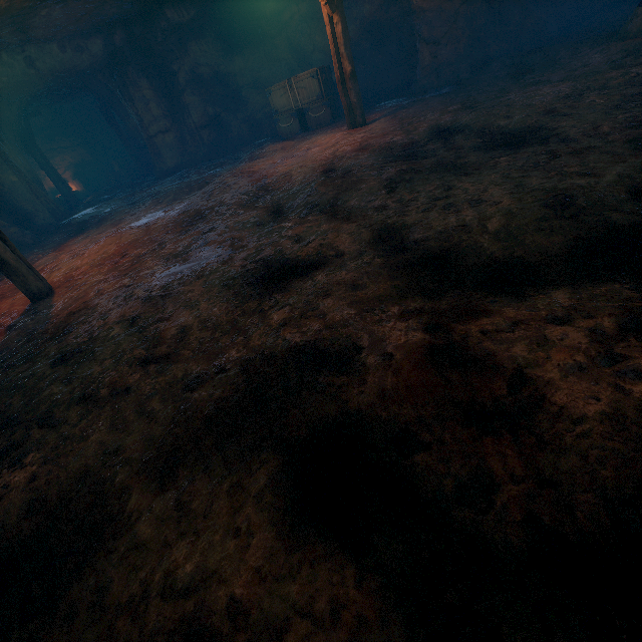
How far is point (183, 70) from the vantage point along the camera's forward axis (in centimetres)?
1374

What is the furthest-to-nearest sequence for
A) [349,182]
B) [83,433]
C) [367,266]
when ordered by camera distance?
1. [349,182]
2. [367,266]
3. [83,433]

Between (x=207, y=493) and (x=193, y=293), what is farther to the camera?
(x=193, y=293)

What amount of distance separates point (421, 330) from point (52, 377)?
3.29m

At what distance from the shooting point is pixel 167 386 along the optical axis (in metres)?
2.50

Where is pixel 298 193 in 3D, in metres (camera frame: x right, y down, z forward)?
(-0.41, -2.31, 5.79)

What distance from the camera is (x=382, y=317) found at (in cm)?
238

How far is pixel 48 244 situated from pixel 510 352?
499 inches

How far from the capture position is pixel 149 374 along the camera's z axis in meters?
2.67

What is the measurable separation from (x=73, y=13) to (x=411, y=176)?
12.8 meters

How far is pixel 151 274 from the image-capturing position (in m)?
4.64

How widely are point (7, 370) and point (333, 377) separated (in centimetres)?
356

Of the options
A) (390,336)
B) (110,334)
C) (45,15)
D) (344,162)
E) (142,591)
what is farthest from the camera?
(45,15)

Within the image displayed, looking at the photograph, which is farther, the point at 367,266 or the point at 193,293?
the point at 193,293

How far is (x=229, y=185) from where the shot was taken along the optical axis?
7.94 metres

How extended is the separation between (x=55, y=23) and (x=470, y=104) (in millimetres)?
13011

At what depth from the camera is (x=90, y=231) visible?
921cm

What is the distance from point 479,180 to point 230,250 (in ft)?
10.9

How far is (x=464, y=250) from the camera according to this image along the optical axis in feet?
9.12

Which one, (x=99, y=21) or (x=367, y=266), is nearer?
(x=367, y=266)

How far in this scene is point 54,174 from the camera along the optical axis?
1612 centimetres

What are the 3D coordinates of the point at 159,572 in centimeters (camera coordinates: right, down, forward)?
(-71, 111, 142)

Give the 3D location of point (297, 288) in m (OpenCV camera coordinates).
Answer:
(-0.23, -0.32, 3.11)
